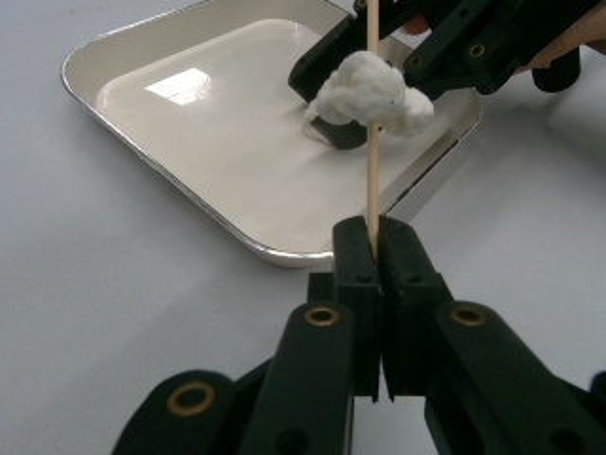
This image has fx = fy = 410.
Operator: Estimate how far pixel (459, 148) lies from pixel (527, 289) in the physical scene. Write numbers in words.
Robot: eight centimetres
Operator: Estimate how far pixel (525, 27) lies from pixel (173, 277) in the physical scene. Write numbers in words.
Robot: fifteen centimetres
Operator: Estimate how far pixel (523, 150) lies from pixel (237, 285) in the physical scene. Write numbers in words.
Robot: seventeen centimetres
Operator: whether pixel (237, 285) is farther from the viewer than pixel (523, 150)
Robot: no
